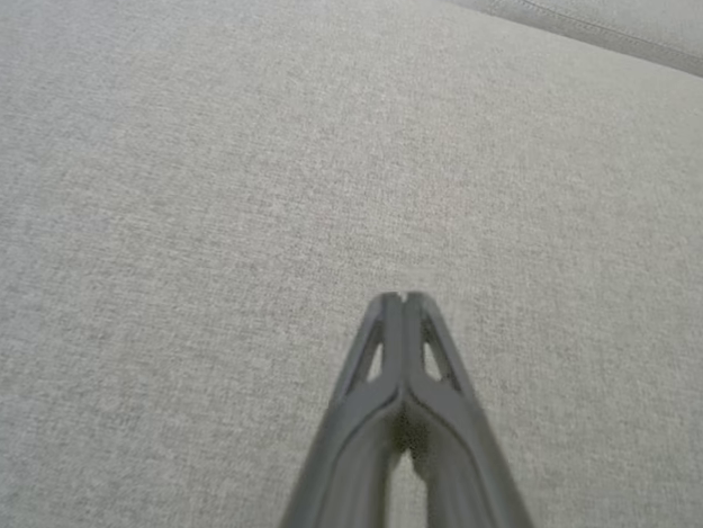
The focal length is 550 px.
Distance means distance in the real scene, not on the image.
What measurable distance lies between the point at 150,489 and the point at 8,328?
0.214ft

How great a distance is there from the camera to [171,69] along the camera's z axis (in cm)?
26.5

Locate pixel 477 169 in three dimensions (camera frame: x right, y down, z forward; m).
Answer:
(0.058, -0.044, 0.251)

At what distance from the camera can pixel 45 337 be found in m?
0.168

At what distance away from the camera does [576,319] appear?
0.203 metres

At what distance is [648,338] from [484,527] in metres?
0.176

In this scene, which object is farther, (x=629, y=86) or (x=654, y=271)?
(x=629, y=86)

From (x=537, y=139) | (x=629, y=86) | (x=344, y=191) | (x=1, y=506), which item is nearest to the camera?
(x=1, y=506)

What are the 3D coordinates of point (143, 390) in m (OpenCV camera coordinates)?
(-0.060, 0.036, 0.164)

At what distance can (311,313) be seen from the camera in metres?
0.187

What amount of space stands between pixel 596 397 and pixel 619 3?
2.029 feet

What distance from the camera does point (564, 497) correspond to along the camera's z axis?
6.41 inches

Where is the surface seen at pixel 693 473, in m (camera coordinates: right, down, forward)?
(0.114, 0.070, 0.173)

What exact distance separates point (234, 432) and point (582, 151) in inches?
8.73

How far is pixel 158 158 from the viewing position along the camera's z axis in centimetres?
22.1

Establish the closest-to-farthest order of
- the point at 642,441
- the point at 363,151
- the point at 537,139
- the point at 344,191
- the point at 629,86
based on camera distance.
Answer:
1. the point at 642,441
2. the point at 344,191
3. the point at 363,151
4. the point at 537,139
5. the point at 629,86

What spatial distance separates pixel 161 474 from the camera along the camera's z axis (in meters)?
0.152

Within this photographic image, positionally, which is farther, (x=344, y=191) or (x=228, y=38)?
(x=228, y=38)

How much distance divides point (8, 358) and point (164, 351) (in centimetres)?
4.2

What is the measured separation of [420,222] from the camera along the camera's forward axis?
8.71 inches

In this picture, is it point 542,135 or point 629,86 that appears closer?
point 542,135

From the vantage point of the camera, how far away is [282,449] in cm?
15.9

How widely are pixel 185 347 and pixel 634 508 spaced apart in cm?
14.9
